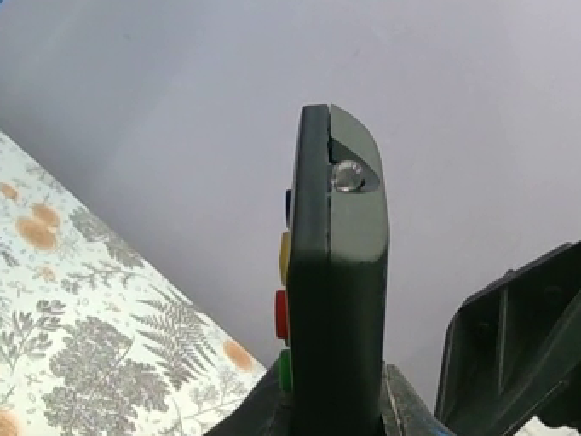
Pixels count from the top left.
### For this image, determine the depth of the spot at pixel (186, 157). (in inches)
approx. 30.0 inches

### In this image, which is closer: the spot at pixel (326, 290) or the spot at pixel (135, 43)?
the spot at pixel (326, 290)

### Find the depth of the spot at pixel (488, 295). (in inches)
approx. 9.1 inches

